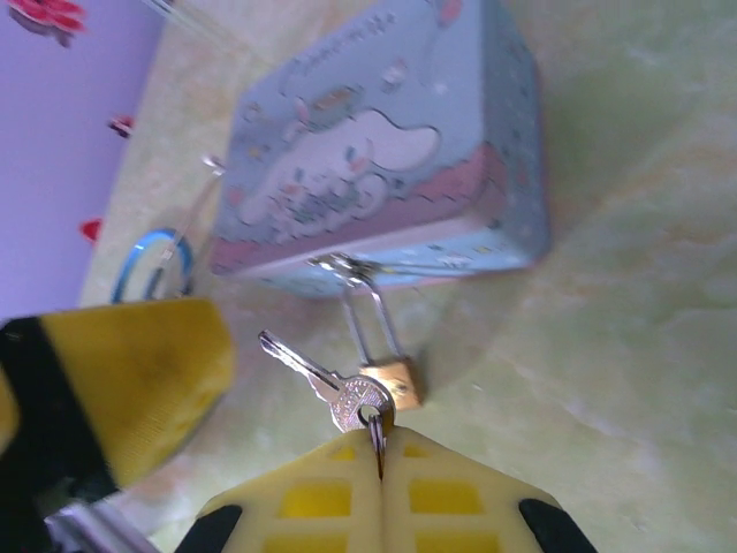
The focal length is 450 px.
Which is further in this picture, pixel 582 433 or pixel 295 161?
pixel 295 161

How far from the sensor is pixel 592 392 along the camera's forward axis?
0.609 ft

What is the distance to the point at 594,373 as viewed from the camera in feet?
0.613

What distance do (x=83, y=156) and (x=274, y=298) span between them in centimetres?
53.4

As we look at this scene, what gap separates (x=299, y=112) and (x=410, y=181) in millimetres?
97

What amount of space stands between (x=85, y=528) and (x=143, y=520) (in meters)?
0.107

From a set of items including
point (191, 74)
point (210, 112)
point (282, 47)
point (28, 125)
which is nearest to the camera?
point (282, 47)

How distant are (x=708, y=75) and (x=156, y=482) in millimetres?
453

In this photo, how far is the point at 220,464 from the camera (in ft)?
1.066

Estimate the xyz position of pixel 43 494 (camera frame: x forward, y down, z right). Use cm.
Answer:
(13.0, 6.4, -9.6)

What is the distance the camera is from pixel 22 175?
0.616 meters

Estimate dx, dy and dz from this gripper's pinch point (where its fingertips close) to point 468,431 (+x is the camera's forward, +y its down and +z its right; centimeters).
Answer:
(12.2, 3.8, 4.5)

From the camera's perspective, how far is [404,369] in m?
0.224

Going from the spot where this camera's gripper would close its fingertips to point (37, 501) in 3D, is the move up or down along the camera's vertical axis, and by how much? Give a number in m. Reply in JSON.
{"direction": "down", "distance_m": 0.028}

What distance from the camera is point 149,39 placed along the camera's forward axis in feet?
2.432

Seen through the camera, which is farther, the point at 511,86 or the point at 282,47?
the point at 282,47

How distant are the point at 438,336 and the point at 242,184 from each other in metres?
0.142

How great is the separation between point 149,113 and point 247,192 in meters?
0.475

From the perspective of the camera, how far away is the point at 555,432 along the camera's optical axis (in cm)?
19.1

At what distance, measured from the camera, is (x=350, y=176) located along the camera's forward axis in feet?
0.667

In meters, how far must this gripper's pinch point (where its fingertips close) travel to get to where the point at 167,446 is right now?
0.068

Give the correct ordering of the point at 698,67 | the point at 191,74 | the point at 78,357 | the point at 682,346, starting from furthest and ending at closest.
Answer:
the point at 191,74 → the point at 698,67 → the point at 682,346 → the point at 78,357

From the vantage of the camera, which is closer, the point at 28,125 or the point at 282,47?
the point at 282,47

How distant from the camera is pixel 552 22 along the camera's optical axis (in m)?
0.245

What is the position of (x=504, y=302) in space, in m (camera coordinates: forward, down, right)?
(0.221, 0.012, 0.066)

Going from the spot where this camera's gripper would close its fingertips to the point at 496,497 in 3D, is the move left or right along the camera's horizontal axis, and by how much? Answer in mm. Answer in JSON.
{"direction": "right", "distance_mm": 16}

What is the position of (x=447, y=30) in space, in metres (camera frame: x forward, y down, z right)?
(0.187, -0.104, 0.032)
